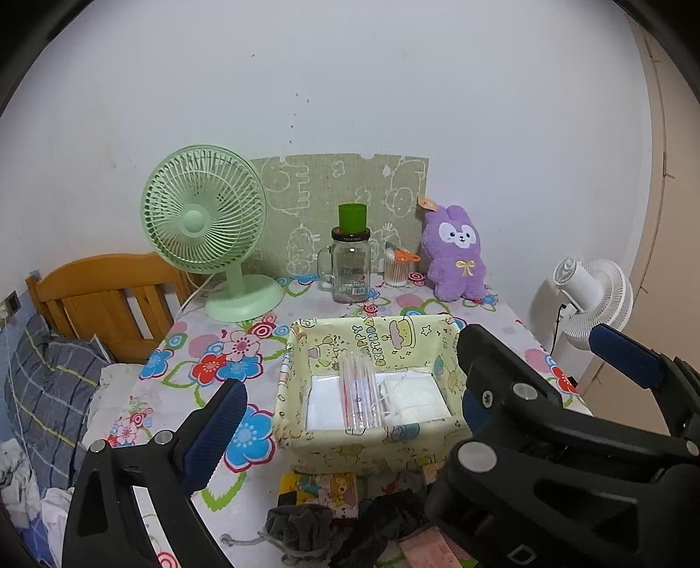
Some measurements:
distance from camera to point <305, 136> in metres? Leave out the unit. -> 0.475
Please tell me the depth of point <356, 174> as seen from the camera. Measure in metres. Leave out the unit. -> 0.530
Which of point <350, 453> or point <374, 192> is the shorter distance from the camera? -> point <350, 453>
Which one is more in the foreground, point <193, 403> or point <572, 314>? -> point <193, 403>
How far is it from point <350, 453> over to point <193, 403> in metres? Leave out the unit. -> 0.242
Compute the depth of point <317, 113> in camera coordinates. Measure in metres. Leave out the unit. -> 0.449
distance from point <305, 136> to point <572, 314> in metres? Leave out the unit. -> 0.837
